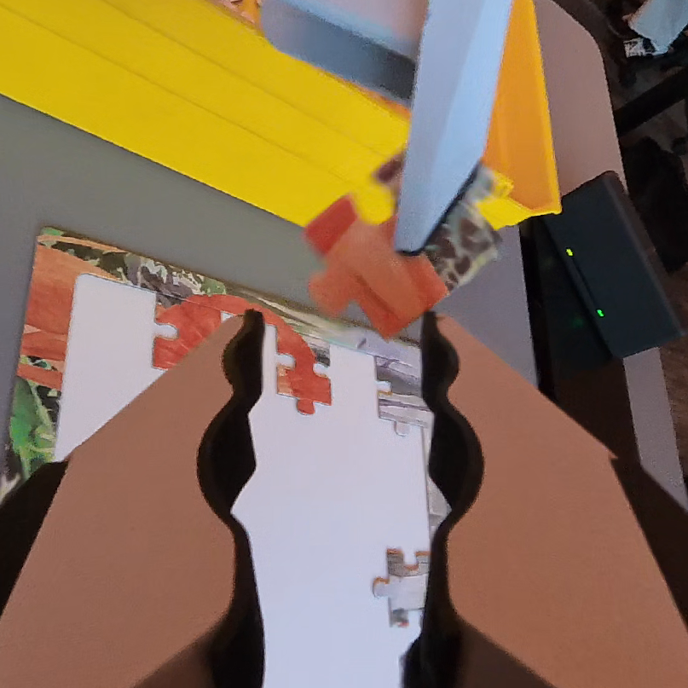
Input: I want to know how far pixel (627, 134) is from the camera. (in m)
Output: Looks like 2.441 meters.
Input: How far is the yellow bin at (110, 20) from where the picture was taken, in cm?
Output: 23.9 centimeters or so.
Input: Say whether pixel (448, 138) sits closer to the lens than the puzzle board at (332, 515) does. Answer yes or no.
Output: Yes
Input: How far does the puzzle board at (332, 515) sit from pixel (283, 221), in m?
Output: Straight line: 0.151 meters.
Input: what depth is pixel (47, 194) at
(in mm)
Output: 280 millimeters.
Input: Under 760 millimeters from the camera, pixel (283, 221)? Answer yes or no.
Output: Yes
